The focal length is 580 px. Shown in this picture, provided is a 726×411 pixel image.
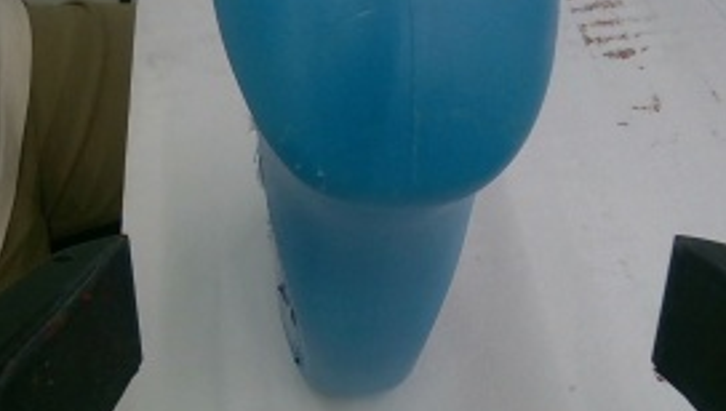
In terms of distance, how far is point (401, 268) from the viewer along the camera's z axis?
0.11m

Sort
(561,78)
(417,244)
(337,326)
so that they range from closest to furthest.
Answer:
(417,244) → (337,326) → (561,78)

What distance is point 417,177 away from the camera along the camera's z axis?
0.08m

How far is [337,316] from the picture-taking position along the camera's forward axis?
0.428 ft

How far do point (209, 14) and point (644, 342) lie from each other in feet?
0.82

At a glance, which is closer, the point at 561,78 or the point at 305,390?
the point at 305,390

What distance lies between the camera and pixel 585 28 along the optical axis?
0.30 meters

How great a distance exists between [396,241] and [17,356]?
58 millimetres

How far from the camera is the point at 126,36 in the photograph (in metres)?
0.40

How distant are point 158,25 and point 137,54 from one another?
21mm

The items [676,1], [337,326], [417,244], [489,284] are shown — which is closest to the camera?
[417,244]

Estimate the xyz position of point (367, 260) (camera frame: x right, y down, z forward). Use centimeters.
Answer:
(0.1, 1.0, 10.5)

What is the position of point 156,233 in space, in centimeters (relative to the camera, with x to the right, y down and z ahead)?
(-8.5, 1.2, 23.6)

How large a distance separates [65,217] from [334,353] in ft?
1.04

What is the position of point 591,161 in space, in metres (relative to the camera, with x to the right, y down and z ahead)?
(0.101, -0.019, 0.262)

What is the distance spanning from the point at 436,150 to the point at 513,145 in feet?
0.04

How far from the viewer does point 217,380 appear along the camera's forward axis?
0.679 feet

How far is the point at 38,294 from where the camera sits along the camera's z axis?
0.236ft

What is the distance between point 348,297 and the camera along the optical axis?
120 millimetres

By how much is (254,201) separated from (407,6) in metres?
0.18

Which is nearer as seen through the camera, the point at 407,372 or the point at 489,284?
the point at 407,372

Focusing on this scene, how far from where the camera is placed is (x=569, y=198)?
0.828 ft

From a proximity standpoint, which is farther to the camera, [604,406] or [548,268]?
[548,268]
